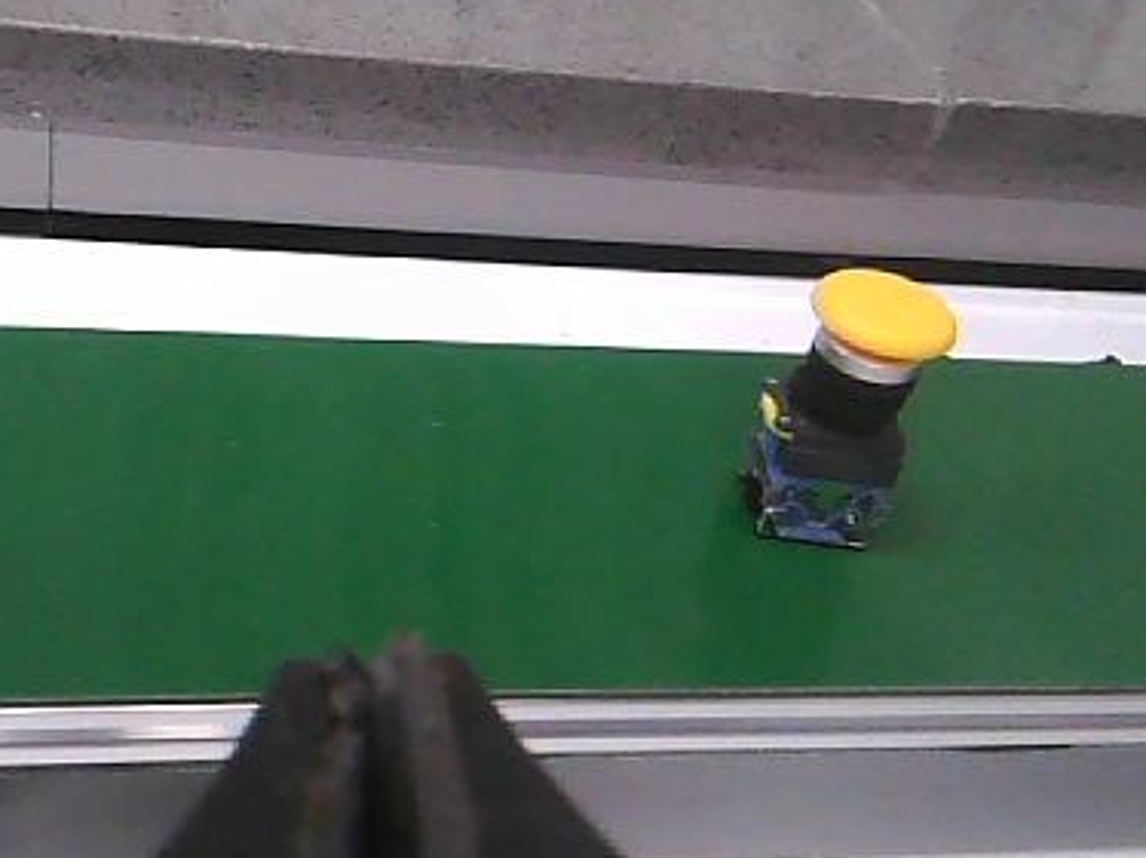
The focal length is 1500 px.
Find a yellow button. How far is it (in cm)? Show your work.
Pixel: (887, 317)
Opposite edges: (817, 293), (954, 338)
Size in pixels = √((954 − 817)² + (338 − 293)²) = 144 px
Real size ≈ 3.7 cm
Distance = focal length × real size ÷ size in pixels = 1500 × 3.7 ÷ 144 = 38.5 cm
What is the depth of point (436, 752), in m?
0.099
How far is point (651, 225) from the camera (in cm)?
67.2
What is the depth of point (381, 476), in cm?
43.1
